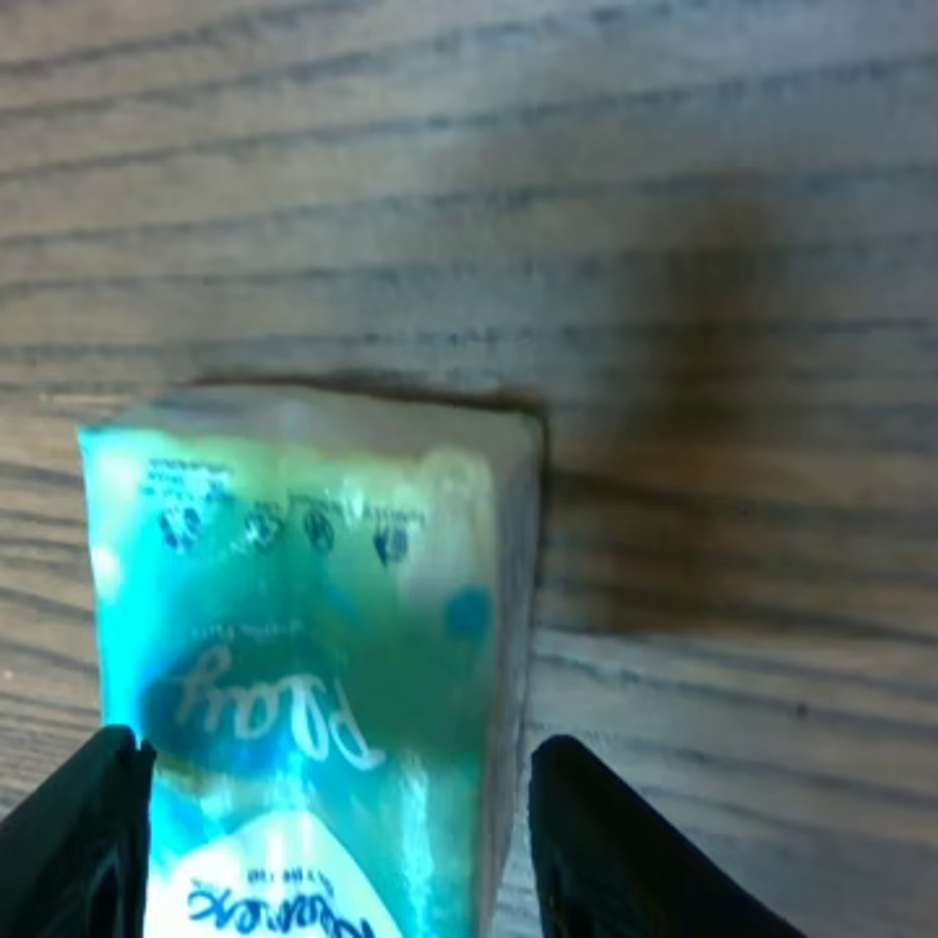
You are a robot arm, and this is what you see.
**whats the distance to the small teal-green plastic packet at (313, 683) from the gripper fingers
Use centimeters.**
about 1.6 cm

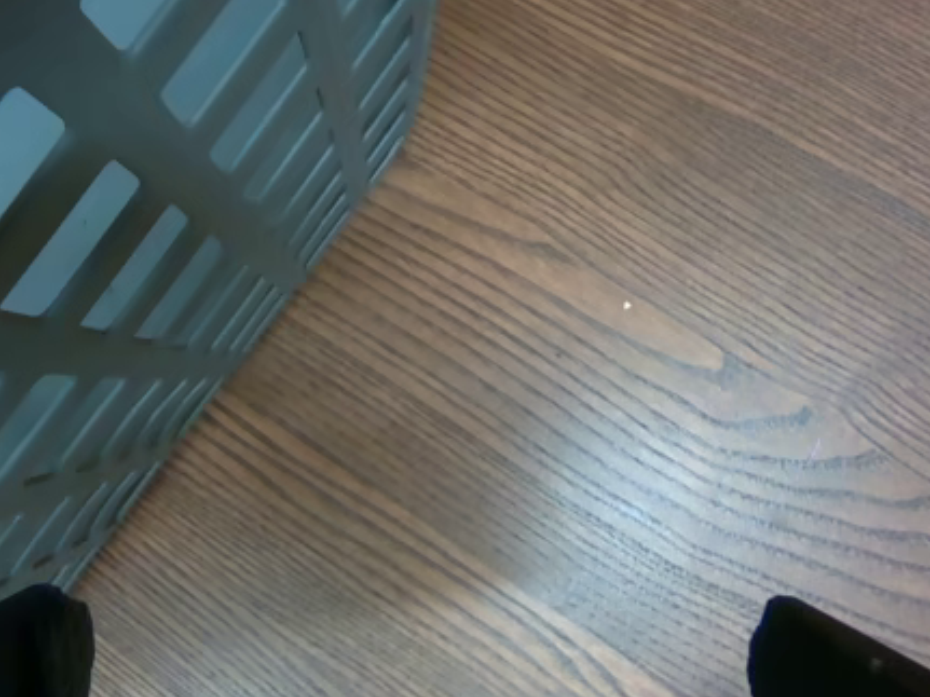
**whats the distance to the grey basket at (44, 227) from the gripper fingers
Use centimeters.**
about 7.9 cm

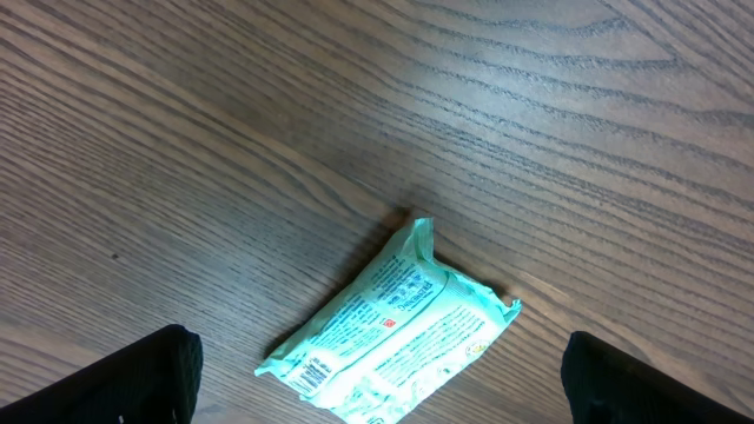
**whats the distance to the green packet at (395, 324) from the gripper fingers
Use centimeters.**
about 8.9 cm

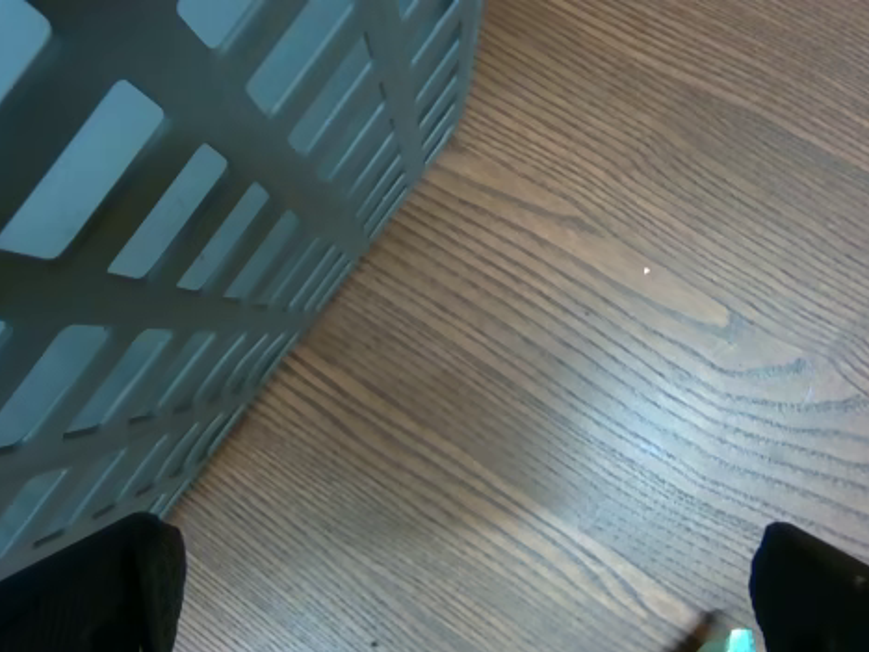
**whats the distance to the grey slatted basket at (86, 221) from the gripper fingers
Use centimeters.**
about 8.0 cm

